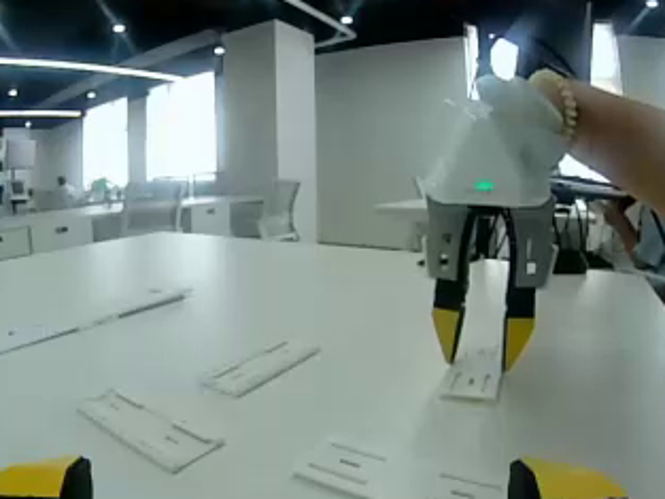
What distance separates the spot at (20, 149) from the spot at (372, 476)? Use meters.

My estimate is 6.621 meters.

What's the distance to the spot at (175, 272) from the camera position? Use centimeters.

Maybe 69.1 centimeters.

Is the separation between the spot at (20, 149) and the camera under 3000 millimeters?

no

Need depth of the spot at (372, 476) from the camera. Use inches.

Somewhere near 8.1 inches.

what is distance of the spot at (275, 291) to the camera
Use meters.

Somewhere near 0.578 meters.

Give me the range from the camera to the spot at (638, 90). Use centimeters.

It's about 350.0 centimeters away.

